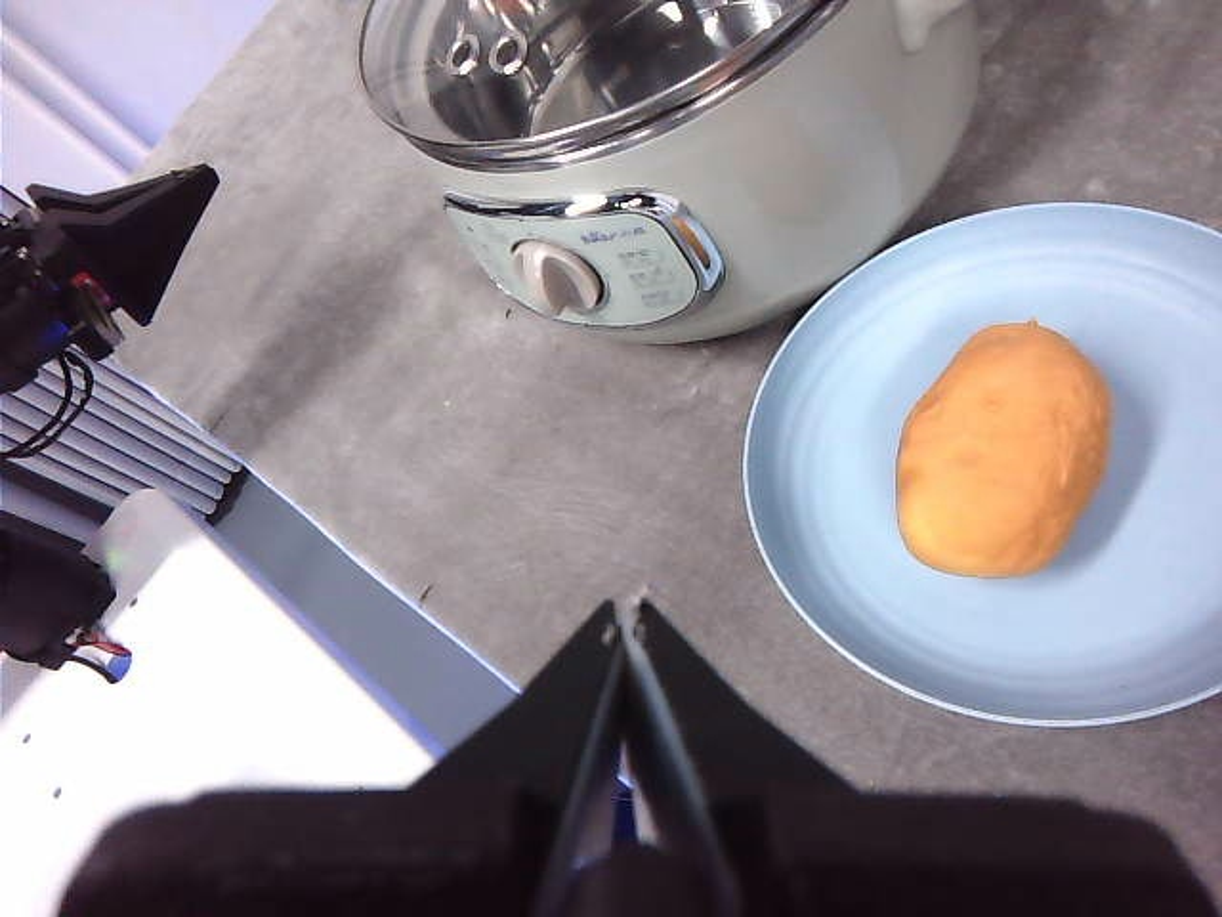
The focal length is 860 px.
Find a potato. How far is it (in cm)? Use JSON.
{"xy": [1007, 447], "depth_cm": 26.9}
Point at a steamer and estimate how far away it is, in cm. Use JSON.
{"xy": [764, 211], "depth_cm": 32.1}
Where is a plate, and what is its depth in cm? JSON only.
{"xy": [860, 365], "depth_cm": 36.1}
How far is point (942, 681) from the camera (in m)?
0.291
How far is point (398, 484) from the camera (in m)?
0.455
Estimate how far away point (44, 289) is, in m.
0.396
